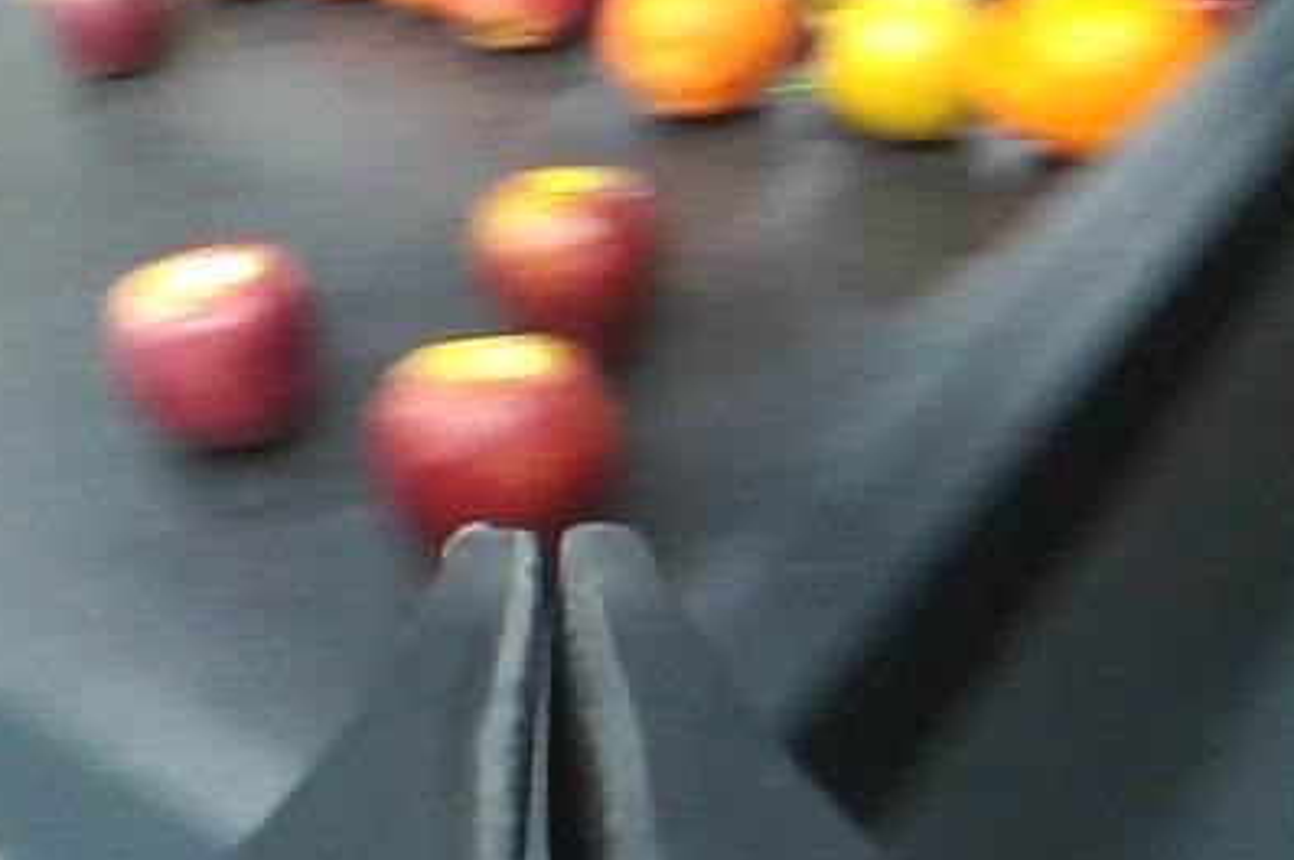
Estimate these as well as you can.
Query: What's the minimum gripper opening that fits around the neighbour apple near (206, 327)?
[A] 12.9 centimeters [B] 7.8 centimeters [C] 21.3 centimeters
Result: [B]
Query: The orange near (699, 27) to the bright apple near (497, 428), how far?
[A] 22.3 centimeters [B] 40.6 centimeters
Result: [B]
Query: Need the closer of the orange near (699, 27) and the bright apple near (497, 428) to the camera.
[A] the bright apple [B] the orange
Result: [A]
